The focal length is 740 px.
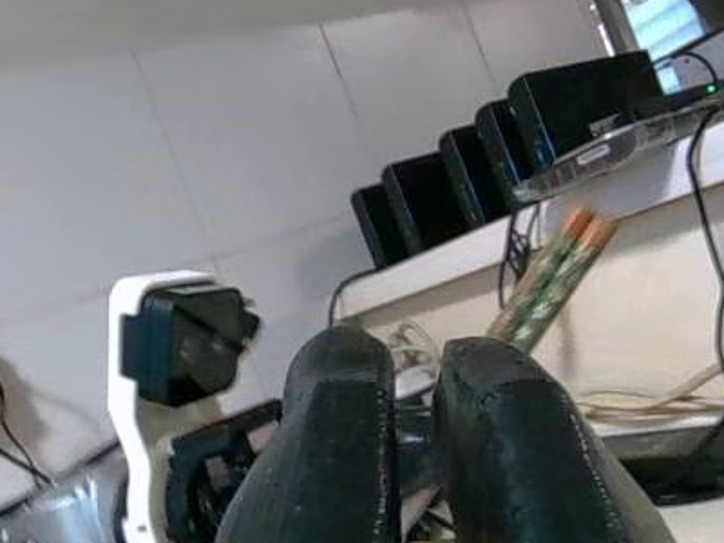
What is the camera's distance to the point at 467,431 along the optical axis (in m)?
0.074

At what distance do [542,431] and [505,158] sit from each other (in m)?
0.679

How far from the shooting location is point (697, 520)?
1.544 feet

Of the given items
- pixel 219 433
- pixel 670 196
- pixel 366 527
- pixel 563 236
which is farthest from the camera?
pixel 670 196

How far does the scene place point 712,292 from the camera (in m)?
0.507

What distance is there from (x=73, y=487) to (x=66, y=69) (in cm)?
75.8

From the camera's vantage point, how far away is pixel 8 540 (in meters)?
0.274

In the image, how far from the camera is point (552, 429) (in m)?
0.068

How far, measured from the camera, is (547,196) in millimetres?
580

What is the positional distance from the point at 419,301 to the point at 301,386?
769 mm

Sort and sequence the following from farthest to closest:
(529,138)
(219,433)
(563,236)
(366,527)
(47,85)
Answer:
(47,85), (529,138), (219,433), (563,236), (366,527)

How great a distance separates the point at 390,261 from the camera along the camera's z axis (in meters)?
0.877

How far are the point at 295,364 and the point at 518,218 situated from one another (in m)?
0.584

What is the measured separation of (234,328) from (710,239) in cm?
36.4

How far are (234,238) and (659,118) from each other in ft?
1.978

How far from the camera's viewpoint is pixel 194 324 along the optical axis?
0.867 feet

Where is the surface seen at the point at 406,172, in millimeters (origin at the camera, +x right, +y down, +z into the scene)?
(49, -113, 846)

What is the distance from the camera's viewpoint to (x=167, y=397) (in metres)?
0.264

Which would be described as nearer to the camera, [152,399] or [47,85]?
[152,399]

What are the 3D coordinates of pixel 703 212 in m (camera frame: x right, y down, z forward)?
(0.230, -0.040, 0.497)

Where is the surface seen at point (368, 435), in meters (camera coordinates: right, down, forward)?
(0.000, 0.015, 0.067)

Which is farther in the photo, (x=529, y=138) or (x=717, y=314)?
(x=529, y=138)

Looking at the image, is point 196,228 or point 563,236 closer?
point 563,236
